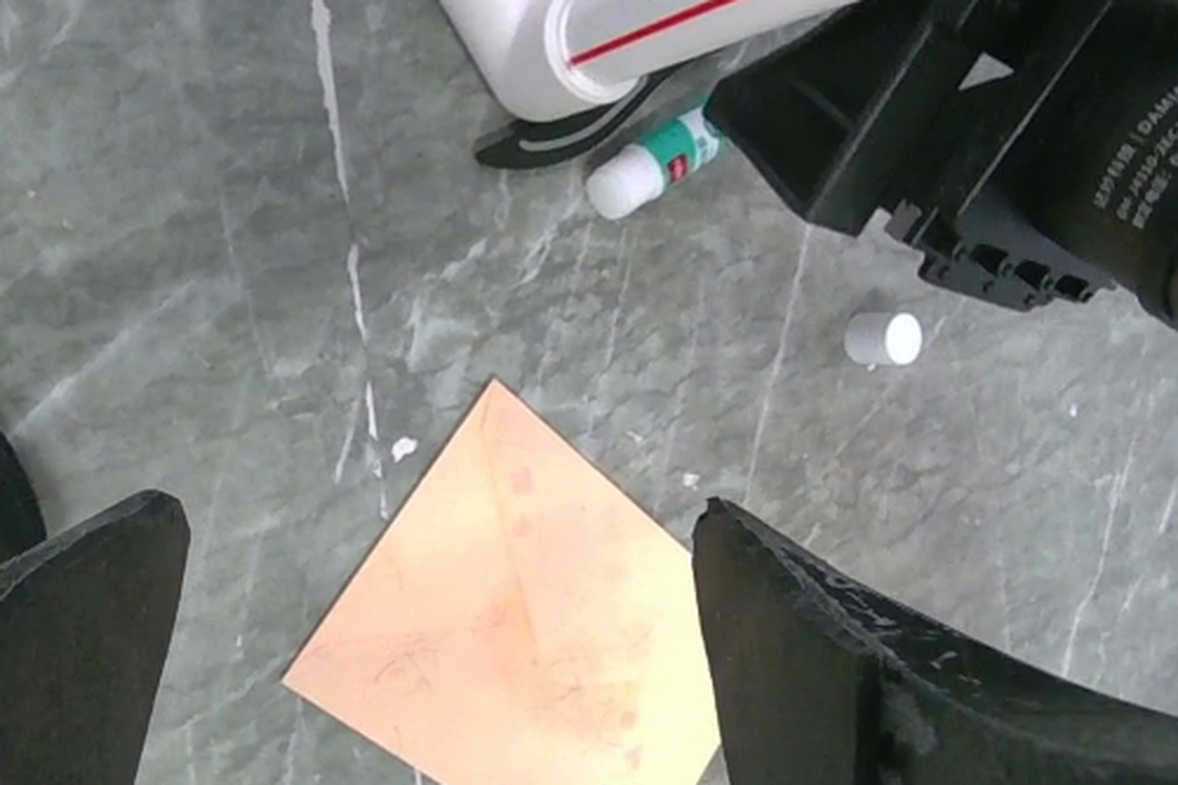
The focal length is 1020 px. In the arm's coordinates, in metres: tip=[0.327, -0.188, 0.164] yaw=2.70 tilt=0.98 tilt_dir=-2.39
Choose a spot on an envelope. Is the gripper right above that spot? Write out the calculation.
Envelope: pixel (504, 656)
Where the gripper would land: (196, 451)
Offset right in the picture ≈ 0.099 m
Offset up in the picture ≈ -0.069 m
Picture right, in the arm's axes = (cos(yaw), sin(yaw)) = (cos(2.70), sin(2.70)) = (-0.904, 0.427)
Picture up, in the arm's axes = (-sin(yaw), cos(yaw)) = (-0.427, -0.904)
Move = offset right × picture right + offset up × picture up = 0.099 × (-0.904, 0.427) + (-0.069) × (-0.427, -0.904) = (-0.060, 0.105) m
Target = tip + move = (0.327, -0.188) + (-0.060, 0.105) = (0.267, -0.083) m
Length of the move = √((-0.060)² + 0.105²) = 0.121 m
Lined up (within 0.02 m)? 0.121 ≥ 0.02, so no
